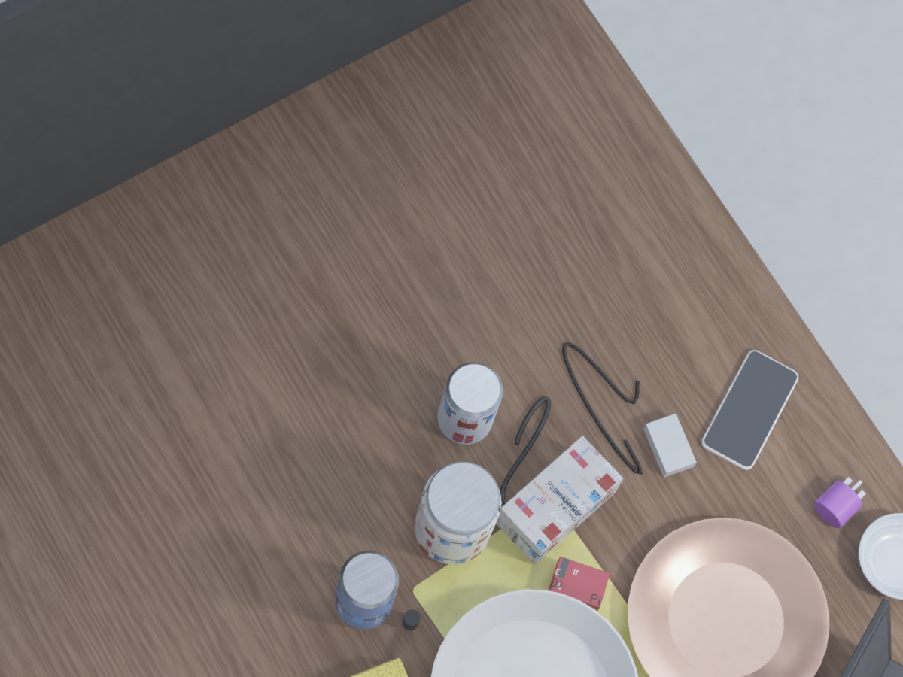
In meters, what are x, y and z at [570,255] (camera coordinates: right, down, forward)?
(0.145, -0.102, 2.867)

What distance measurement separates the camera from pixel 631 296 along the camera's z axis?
2856mm

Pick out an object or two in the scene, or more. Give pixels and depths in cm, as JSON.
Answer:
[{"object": "plate", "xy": [728, 605], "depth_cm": 273.8}, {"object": "charger", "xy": [839, 502], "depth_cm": 275.5}]

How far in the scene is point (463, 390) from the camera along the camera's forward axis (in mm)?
2671

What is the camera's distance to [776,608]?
8.996 ft

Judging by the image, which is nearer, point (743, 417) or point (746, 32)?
point (743, 417)

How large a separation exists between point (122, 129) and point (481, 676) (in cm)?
75.5

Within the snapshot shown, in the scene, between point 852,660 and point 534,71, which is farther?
point 534,71

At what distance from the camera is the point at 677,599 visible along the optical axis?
273.5 cm

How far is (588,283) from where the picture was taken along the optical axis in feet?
9.37

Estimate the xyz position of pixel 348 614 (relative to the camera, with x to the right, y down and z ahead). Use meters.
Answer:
(-0.117, 0.313, 2.648)

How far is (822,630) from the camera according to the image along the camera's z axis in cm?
272.3

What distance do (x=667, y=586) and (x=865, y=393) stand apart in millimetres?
866

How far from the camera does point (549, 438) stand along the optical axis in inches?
109.82

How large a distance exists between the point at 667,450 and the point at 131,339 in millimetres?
652

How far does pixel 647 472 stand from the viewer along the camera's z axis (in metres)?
2.79

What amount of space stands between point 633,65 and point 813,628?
1.19 meters

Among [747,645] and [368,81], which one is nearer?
[747,645]
